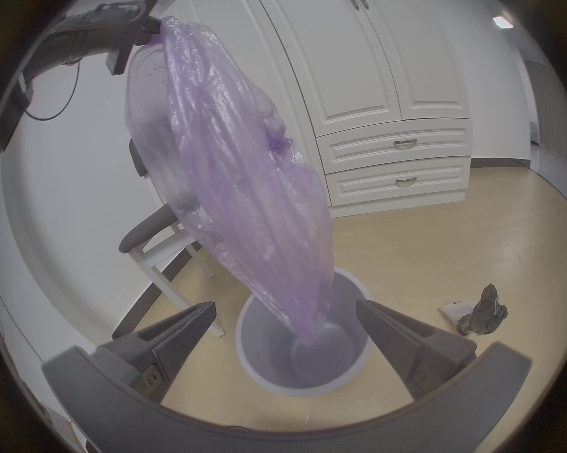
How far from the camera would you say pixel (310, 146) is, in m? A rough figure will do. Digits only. 0.66
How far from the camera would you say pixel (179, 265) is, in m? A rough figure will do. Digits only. 0.94
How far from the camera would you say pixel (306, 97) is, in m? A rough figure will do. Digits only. 0.54
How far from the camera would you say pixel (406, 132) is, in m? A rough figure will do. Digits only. 0.48
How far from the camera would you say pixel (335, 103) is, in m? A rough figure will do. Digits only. 0.52
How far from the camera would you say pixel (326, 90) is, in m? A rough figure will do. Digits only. 0.50
